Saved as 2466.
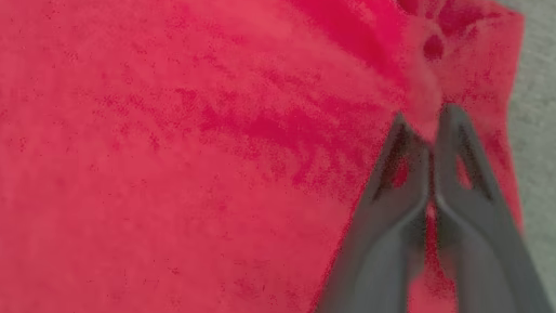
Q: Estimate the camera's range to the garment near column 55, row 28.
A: The camera is 5.0 inches from the garment near column 55, row 28.
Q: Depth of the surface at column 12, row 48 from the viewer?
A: Roughly 5.1 inches from the viewpoint.
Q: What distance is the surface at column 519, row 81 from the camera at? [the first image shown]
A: Maybe 4.3 inches.
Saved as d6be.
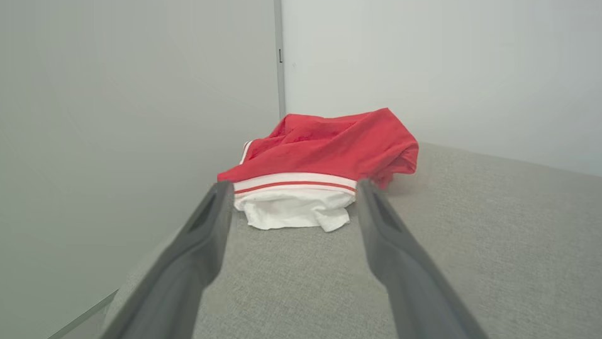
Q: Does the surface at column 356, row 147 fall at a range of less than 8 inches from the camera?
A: no
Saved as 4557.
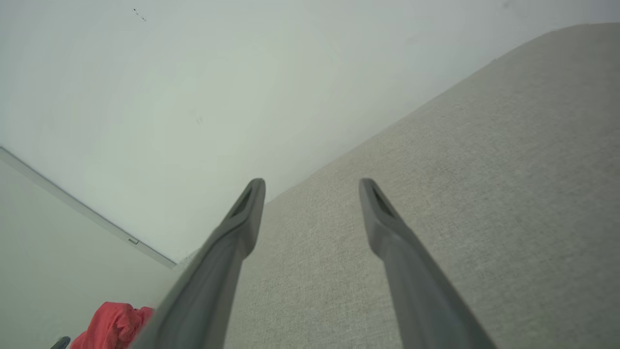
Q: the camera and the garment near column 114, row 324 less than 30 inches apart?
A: yes
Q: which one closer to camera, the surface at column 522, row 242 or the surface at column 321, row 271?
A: The surface at column 522, row 242, by the look of it.
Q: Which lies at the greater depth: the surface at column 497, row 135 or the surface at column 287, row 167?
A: The surface at column 287, row 167.
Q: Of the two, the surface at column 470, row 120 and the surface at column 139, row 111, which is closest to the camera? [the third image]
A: the surface at column 470, row 120
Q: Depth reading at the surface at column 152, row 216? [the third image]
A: Approximately 34.8 inches.
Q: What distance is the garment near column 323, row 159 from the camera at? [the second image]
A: I'd say 13.4 inches.
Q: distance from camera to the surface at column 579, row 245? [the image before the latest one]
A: Close to 11.2 inches.
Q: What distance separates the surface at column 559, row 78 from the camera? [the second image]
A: 22.3 inches.
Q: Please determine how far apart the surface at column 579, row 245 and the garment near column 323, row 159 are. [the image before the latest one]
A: About 10.5 inches apart.
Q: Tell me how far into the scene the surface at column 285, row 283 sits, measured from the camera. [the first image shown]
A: It's roughly 5.1 inches from the lens.
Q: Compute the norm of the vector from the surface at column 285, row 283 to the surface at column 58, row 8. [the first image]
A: About 3.1 inches apart.
